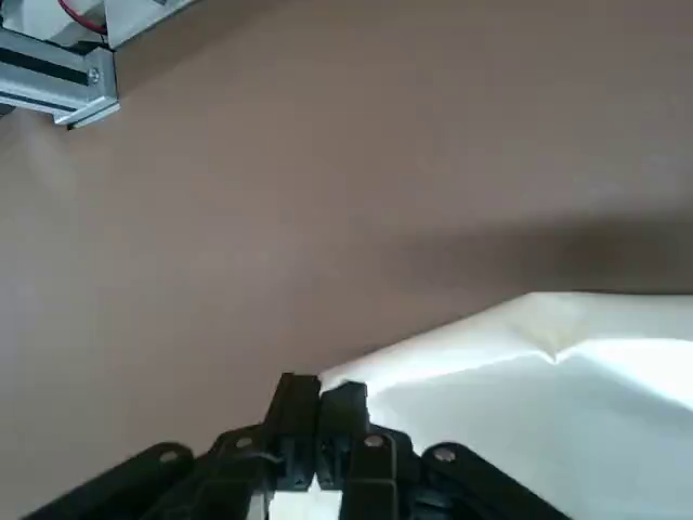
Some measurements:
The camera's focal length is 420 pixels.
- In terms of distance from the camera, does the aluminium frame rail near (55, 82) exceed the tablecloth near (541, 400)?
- Yep.
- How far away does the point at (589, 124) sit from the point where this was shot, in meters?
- Maybe 0.17m.
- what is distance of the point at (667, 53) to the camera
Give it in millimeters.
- 152mm.
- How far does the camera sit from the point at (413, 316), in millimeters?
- Roughly 208mm from the viewpoint.
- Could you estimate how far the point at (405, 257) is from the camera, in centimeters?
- Roughly 21cm.
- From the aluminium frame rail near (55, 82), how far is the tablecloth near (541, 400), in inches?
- That's roughly 15in.
